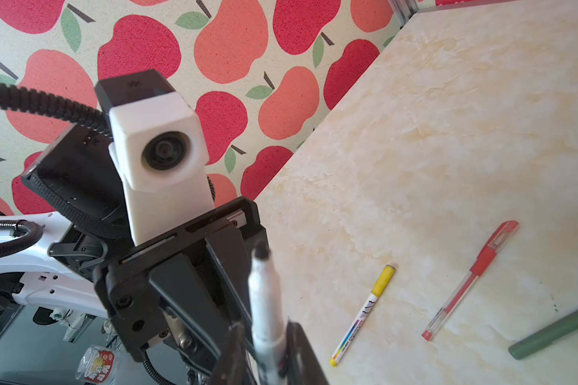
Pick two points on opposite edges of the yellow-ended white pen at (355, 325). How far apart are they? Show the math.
Actual size ≈ 14.3 cm
Edge pixels: (331, 365), (392, 265)
Size in pixels = √((392 − 331)² + (365 − 265)²) = 117 px
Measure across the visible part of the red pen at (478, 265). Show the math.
Actual size ≈ 15.2 cm
Edge pixels: (424, 337), (513, 220)
Size in pixels = √((513 − 424)² + (337 − 220)²) = 147 px
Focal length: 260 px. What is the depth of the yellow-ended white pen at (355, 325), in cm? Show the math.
Distance = focal length × actual size ÷ size in pixels = 260 × 14.3 ÷ 117 = 31.8 cm
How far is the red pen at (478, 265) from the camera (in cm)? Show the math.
Distance = focal length × actual size ÷ size in pixels = 260 × 15.2 ÷ 147 = 26.9 cm
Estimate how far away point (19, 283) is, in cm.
31.2
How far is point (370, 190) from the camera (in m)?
0.45
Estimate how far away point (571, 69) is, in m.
0.33
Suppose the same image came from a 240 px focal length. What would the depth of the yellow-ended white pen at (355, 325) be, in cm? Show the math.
Distance = focal length × actual size ÷ size in pixels = 240 × 14.3 ÷ 117 = 29.3 cm
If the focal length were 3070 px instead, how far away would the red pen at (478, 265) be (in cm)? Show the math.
Distance = focal length × actual size ÷ size in pixels = 3070 × 15.2 ÷ 147 = 317.4 cm
